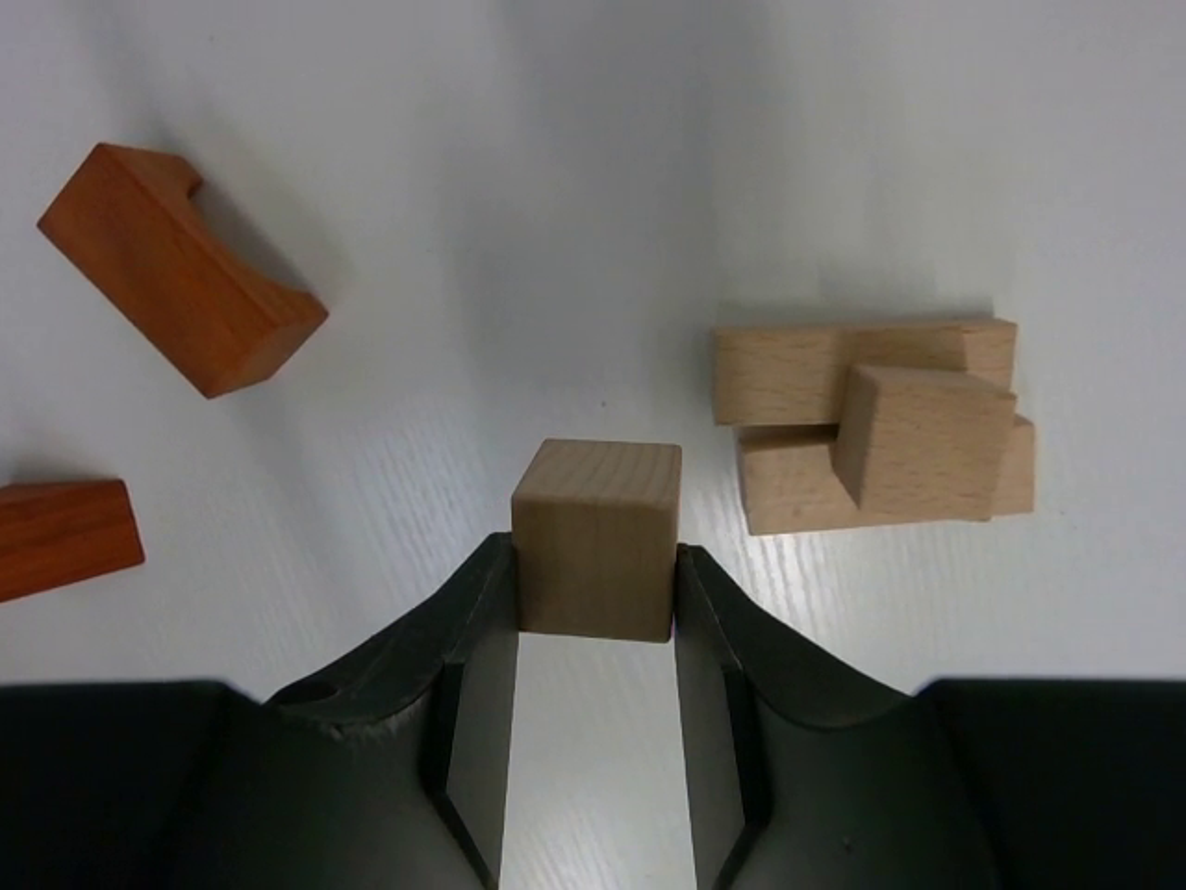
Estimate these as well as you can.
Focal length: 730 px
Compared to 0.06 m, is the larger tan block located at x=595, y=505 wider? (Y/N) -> N
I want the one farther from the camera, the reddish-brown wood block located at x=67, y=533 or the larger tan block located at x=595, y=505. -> It's the reddish-brown wood block.
